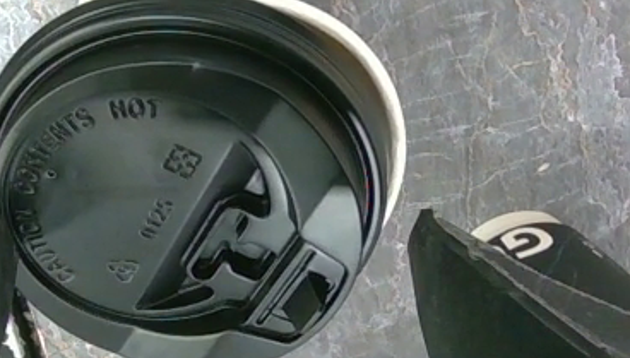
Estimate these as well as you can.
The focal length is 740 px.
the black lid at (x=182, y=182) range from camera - 14.4 centimeters
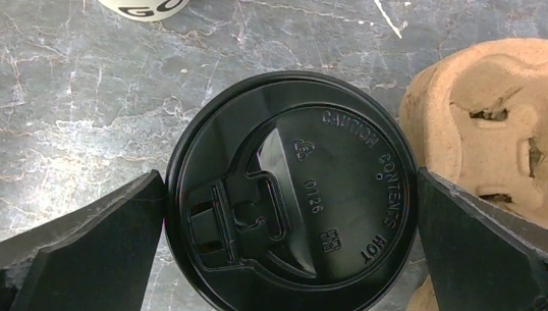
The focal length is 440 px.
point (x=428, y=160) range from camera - 19.4 centimeters
